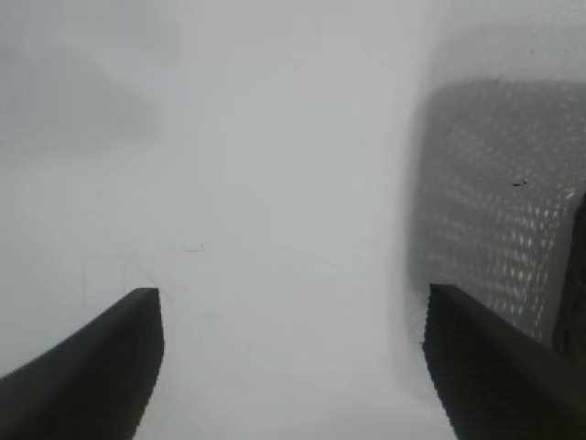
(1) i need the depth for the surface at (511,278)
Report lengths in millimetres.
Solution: Maybe 303 mm.
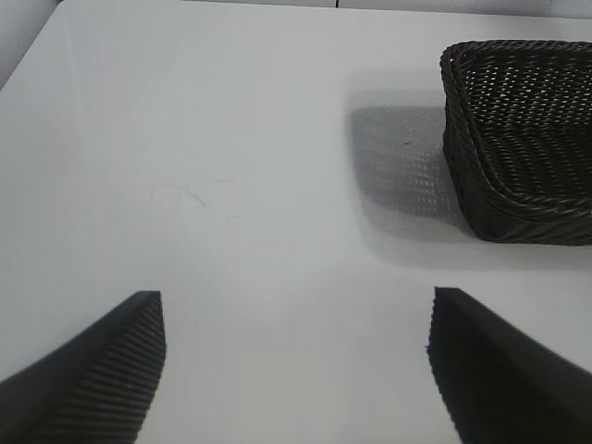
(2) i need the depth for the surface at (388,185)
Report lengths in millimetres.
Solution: Maybe 466 mm.
